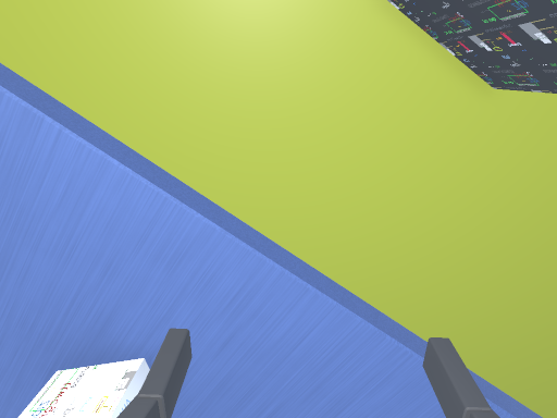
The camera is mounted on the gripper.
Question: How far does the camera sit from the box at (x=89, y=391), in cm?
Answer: 24.5 centimetres.

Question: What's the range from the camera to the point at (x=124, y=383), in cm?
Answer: 24.4 centimetres.

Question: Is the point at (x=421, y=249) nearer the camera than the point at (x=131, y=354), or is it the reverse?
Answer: The point at (x=131, y=354).

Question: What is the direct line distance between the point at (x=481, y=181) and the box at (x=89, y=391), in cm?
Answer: 100.0 centimetres.

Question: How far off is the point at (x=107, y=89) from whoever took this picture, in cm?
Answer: 93.0 centimetres.

